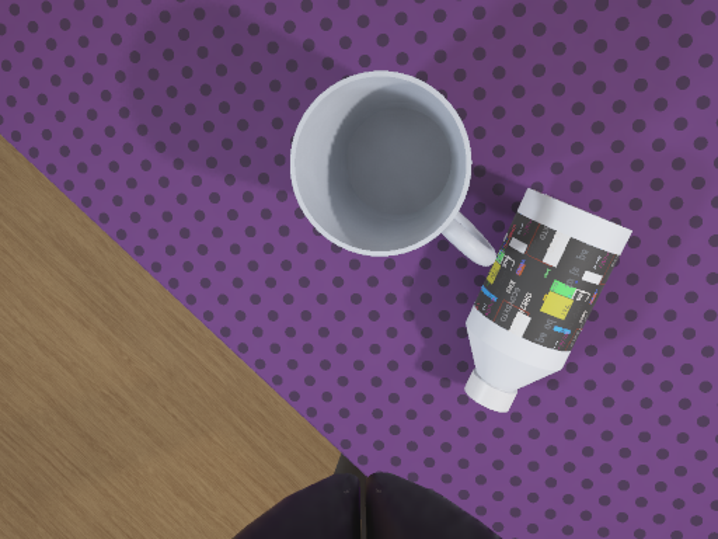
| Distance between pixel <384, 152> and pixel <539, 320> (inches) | 6 |
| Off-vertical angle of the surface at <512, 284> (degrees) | 50 |
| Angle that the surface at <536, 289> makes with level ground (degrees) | 15 |
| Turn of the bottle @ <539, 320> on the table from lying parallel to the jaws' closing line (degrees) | 67 |
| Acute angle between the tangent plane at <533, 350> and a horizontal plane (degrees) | 9 |
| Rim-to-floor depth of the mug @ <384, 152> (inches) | 4 |
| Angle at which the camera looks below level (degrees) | 76 |
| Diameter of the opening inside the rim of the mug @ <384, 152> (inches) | 3 |
